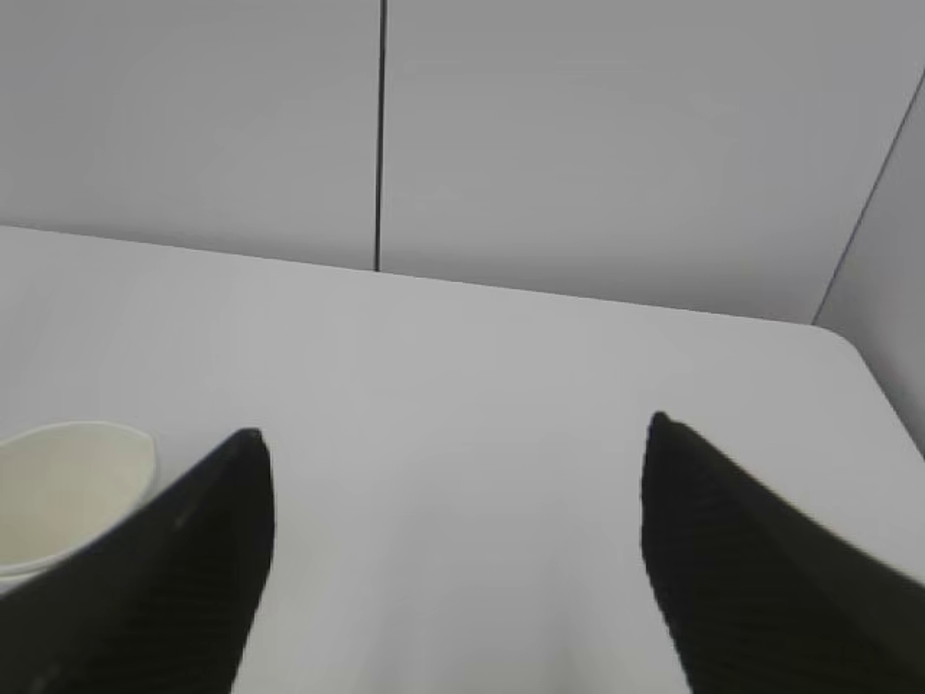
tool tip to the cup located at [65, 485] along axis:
16 cm
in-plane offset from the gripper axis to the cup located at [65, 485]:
Left: 17 cm, down: 12 cm
